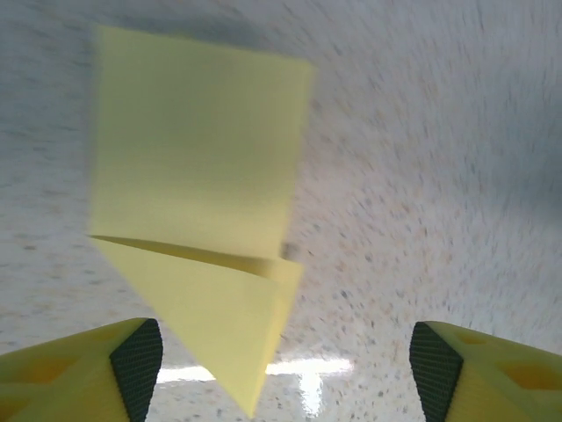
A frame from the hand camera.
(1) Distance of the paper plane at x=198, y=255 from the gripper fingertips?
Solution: 9.9 cm
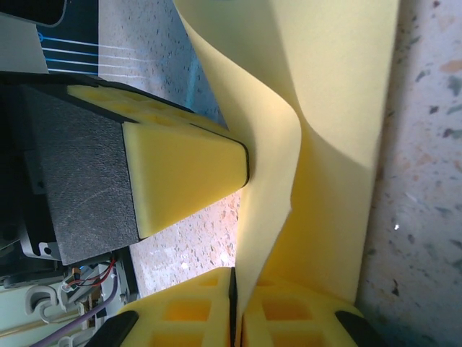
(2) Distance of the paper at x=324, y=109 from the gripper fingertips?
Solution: 6.0 cm
